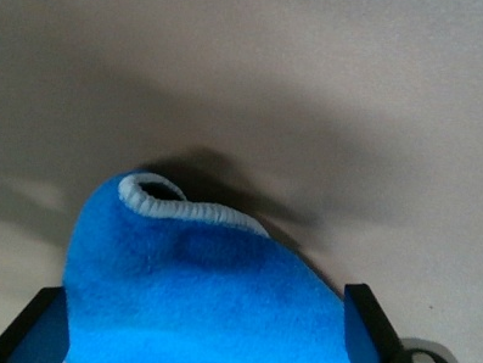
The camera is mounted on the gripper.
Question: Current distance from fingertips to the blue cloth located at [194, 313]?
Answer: 0.022 m

